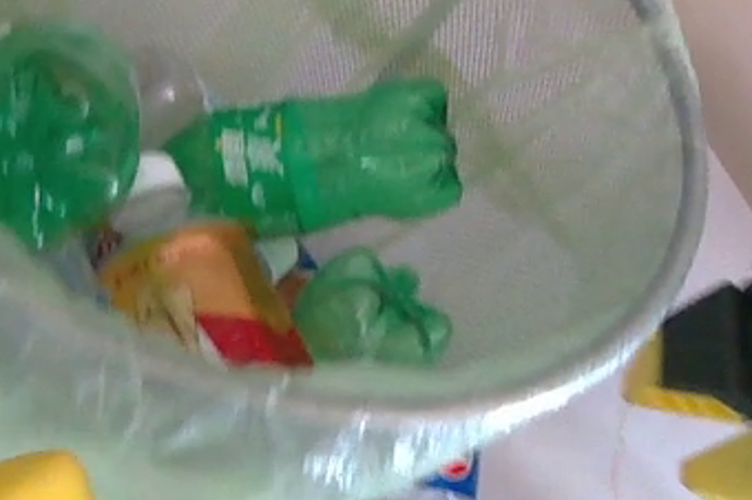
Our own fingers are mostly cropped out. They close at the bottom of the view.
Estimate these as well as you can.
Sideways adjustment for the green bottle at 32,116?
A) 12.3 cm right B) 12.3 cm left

B

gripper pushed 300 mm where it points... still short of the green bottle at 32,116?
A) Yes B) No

B

